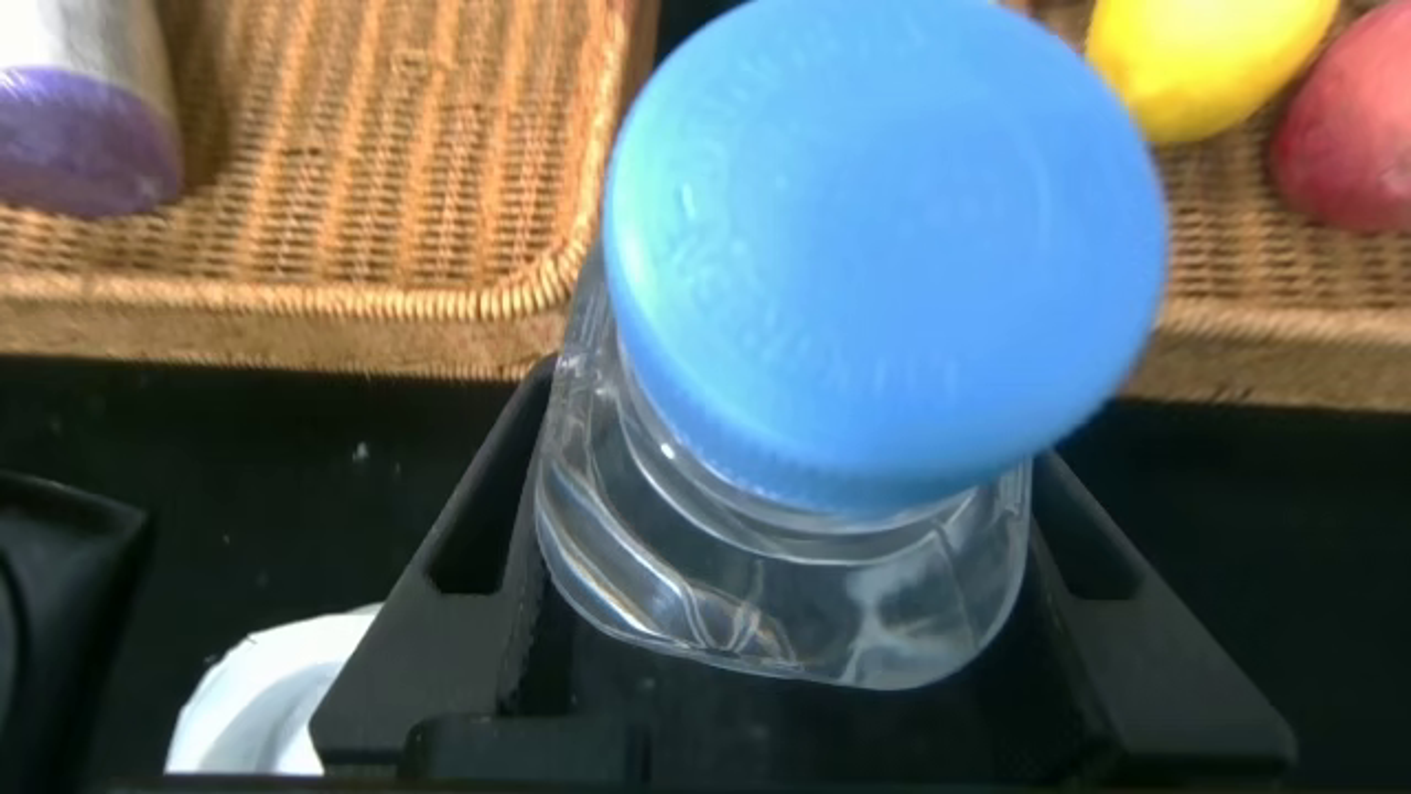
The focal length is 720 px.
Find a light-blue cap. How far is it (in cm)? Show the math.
Position in the image: (885, 212)
Edge pixels: (605, 256), (1165, 256)
Apparent size = 1165 - 605 = 560 px
Actual size ≈ 4.7 cm
Distance = focal length · actual size / apparent size = 720 · 4.7 / 560 = 6.0 cm
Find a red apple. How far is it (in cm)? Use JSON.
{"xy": [1345, 133], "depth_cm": 20.6}
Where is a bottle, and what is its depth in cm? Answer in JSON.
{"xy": [869, 294], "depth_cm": 5.8}
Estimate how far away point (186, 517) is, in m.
0.240
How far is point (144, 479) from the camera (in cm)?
24.4
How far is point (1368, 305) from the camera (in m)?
0.234
